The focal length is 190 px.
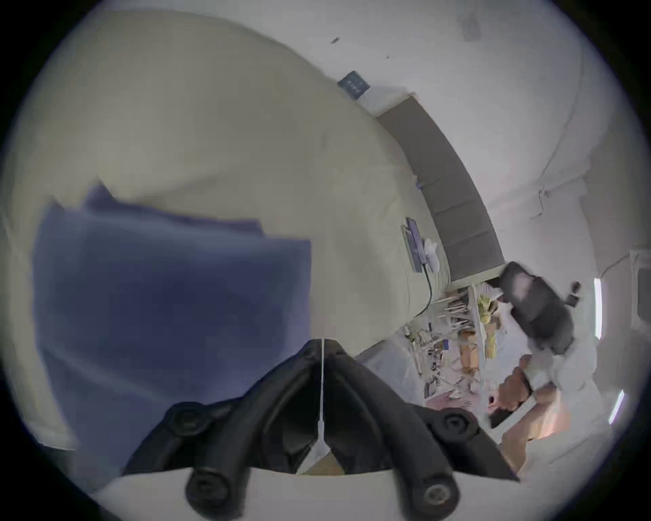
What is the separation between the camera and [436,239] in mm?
744

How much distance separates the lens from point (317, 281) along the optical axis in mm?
231

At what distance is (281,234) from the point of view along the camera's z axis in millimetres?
205

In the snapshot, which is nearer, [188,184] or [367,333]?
[188,184]

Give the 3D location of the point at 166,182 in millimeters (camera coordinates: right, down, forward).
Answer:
(-133, -66, 116)

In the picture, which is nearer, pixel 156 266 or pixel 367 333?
pixel 156 266

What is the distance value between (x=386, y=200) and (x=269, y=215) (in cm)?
37.8

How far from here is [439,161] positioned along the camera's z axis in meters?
0.779

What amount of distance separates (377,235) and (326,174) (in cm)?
16.2

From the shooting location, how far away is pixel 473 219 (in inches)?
27.32

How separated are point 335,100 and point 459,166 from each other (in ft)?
2.170

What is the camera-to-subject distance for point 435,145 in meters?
0.785

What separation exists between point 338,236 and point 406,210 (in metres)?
0.430

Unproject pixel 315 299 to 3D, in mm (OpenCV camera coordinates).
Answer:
(-12, 45, 222)

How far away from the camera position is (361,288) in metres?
0.295

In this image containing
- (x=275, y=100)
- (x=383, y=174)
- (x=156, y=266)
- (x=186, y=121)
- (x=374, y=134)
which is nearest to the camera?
(x=156, y=266)

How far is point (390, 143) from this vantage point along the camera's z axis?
81.2 cm

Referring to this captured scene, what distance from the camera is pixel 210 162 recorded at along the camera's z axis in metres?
0.152

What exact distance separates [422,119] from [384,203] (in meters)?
0.852

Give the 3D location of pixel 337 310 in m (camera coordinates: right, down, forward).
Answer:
(0.015, 0.064, 0.244)

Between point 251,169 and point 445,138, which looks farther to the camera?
point 445,138

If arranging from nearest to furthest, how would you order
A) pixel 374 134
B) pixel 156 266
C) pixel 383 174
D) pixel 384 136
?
pixel 156 266 → pixel 383 174 → pixel 374 134 → pixel 384 136

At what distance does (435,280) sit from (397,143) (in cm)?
78.9
